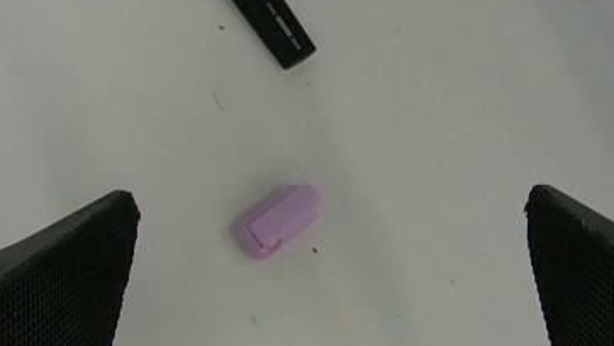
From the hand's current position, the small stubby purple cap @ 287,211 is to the left.
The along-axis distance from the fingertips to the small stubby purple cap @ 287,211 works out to 103mm.
